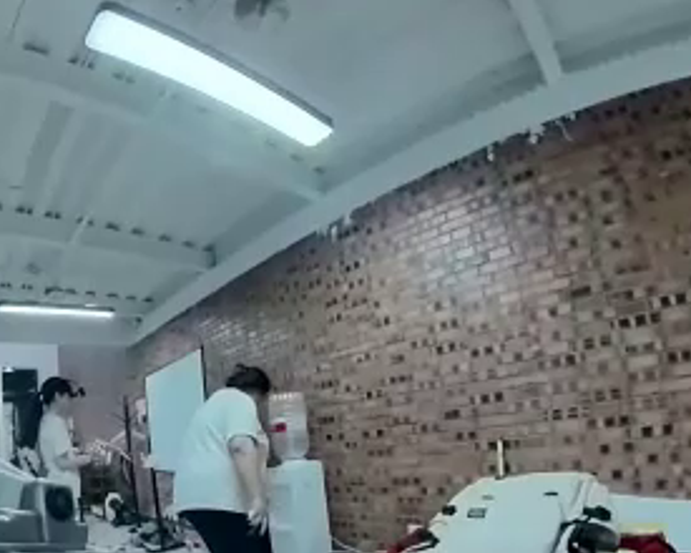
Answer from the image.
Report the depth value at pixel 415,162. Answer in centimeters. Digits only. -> 239.8
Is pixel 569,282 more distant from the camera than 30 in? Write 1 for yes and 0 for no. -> 1
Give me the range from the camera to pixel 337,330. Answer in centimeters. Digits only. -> 249.9
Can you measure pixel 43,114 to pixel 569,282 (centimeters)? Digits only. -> 286.1
